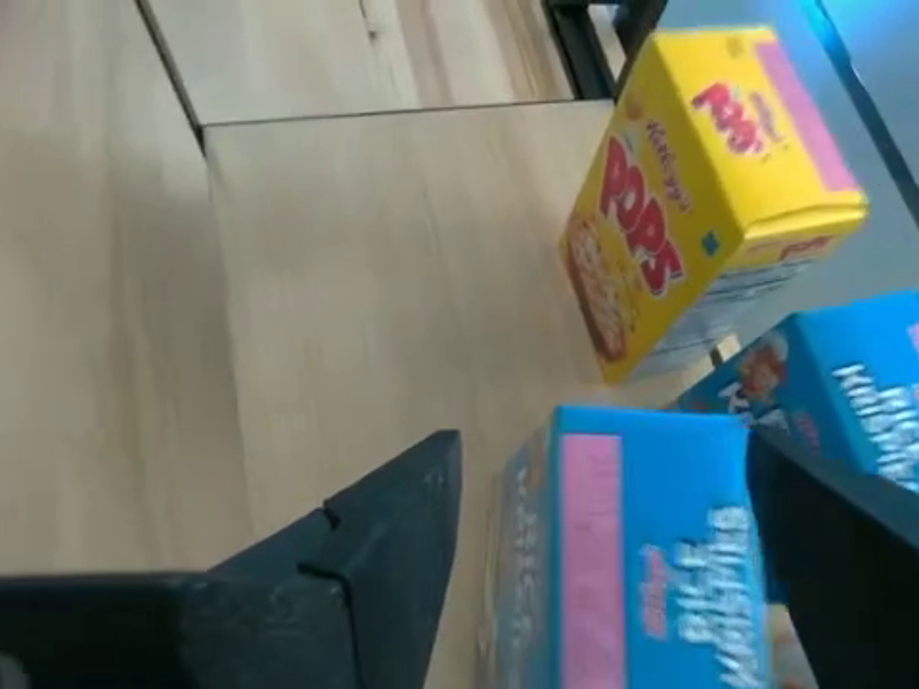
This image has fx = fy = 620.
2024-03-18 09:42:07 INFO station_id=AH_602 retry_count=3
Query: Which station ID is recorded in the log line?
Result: AH_602
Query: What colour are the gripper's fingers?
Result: Black or dark grey
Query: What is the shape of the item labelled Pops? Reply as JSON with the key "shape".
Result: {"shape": "rectangular box"}
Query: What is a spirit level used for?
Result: It is used to check whether a surface is perfectly horizontal or vertical.
Query: What translation, sideways and vertical only, points the jaws at the blue cereal box at (650, 555), in millimeters?
Result: Right 8 millimeters, then down 25 millimeters.
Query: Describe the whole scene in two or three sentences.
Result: A gripper's two dark fingers reach in from the bottom of the view, on either side of a blue cereal box. Another blue box and a yellow Kellogg's Pops box stand nearby on a pale wood-look surface. A grey surface is visible at the upper right.
Query: How far forward along the gripper's pointing direction does the yellow box at (709, 182) sit relative to the gripper's fingertips, in millimeters?
Result: 78 millimeters.
